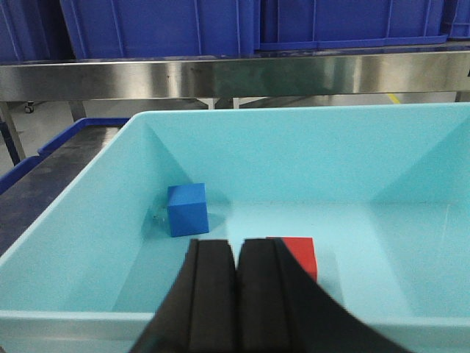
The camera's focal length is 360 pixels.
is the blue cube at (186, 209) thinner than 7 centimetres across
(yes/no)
yes
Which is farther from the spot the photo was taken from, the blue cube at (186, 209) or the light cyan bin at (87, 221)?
The blue cube is the more distant one.
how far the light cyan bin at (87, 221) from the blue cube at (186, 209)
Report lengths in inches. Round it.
approx 4 inches
